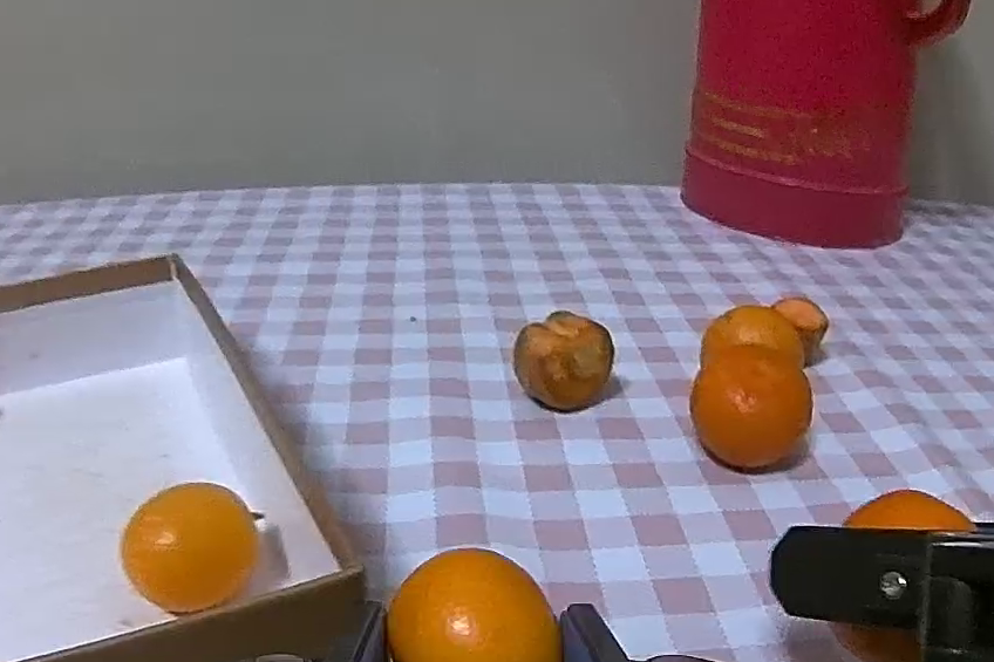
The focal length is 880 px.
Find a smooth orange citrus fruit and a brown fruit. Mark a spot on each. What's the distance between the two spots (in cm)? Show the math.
Smooth orange citrus fruit: pixel (753, 400), depth ≈ 26.9 cm
Brown fruit: pixel (564, 357), depth ≈ 30.6 cm
Gap in the image plane ≈ 5.9 cm
Depth gap = 30.6 - 26.9 = 3.7 cm
Total distance = sqrt(gap in the image plane^2 + depth gap^2) = sqrt(5.9^2 + 3.7^2) = 7.0 cm
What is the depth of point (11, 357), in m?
0.306
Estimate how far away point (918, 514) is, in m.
0.179
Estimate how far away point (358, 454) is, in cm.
29.1
